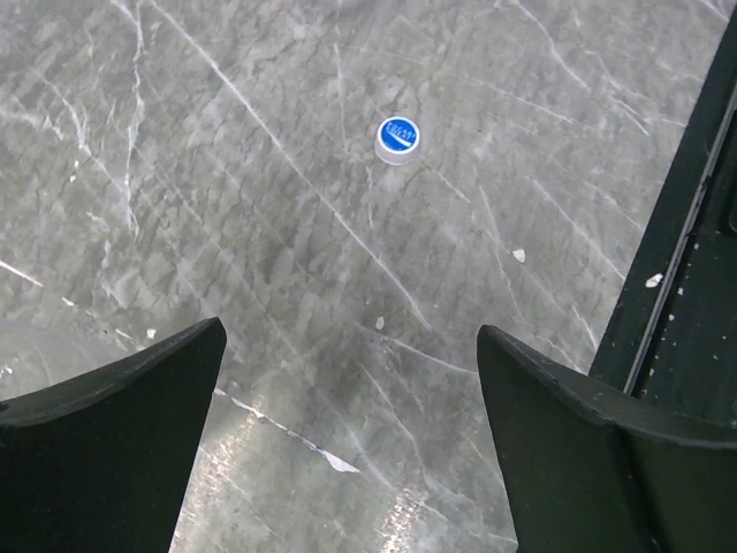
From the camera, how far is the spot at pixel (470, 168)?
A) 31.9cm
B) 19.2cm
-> A)
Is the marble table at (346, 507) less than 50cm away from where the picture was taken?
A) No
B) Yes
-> B)
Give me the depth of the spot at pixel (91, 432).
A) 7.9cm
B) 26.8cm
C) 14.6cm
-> A)
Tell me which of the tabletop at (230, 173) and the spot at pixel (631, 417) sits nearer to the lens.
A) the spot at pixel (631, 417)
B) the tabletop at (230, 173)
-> A)
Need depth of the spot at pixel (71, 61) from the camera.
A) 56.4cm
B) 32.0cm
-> B)
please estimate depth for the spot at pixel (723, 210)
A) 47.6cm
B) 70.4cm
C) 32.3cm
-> C)
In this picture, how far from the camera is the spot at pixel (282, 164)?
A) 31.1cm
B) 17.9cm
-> A)
